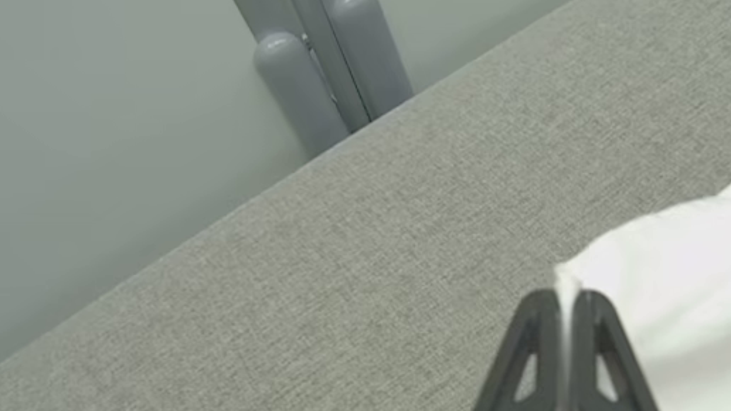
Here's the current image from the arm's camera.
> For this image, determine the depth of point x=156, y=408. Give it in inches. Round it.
It's 10 in away.
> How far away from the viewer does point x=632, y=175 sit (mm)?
Roughly 245 mm.
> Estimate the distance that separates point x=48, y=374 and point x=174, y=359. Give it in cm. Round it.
Just about 5 cm.
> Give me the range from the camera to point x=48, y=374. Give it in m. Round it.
About 0.28 m.
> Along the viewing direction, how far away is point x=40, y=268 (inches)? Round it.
Approximately 23 in.
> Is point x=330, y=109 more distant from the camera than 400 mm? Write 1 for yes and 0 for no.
1
